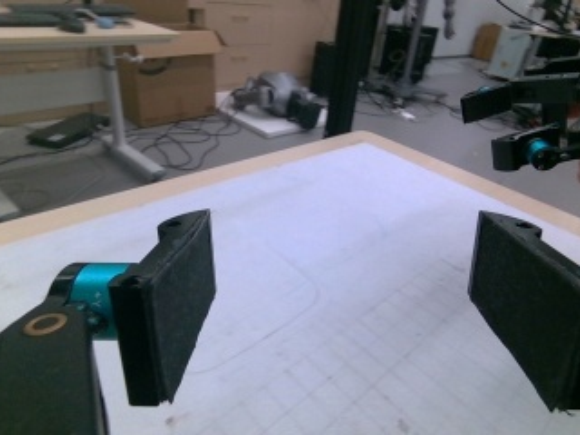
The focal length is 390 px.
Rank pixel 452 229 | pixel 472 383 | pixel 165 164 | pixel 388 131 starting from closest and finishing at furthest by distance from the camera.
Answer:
pixel 472 383, pixel 452 229, pixel 165 164, pixel 388 131

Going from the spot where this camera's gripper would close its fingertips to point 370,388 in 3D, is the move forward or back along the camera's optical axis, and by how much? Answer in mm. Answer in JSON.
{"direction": "forward", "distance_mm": 159}

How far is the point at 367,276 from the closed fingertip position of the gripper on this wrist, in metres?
0.27

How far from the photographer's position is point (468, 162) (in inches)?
93.73

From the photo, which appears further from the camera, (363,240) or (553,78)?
(363,240)

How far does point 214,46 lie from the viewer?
238.3cm

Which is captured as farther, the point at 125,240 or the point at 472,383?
the point at 125,240

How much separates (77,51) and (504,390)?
2167 millimetres

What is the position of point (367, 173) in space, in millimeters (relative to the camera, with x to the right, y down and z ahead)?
(114, -65, 576)

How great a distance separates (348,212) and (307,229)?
2.64 inches

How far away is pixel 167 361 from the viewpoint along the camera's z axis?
0.241 ft

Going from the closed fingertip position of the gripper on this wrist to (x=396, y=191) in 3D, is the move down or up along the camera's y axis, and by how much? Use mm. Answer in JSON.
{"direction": "up", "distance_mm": 43}

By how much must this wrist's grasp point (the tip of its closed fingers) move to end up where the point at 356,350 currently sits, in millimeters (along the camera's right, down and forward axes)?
(37, 95, 186)

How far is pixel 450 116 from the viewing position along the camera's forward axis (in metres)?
3.17

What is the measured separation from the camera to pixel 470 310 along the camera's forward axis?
0.35 metres

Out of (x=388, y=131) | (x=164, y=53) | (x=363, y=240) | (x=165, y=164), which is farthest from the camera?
(x=388, y=131)

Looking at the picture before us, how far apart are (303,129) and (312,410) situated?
2371 mm

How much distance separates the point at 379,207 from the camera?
0.49 metres

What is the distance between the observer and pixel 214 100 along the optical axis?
260.4cm

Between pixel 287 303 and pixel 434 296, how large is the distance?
5.40 inches

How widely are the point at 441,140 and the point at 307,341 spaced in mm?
2665

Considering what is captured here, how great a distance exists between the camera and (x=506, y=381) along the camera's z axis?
0.28m

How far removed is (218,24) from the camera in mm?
2666

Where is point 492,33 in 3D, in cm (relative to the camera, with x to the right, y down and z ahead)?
(247.4, -225.2, 469.0)

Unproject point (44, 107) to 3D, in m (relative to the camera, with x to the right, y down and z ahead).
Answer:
(-1.032, -0.462, 1.685)

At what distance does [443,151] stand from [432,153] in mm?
110

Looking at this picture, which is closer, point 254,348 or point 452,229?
point 254,348
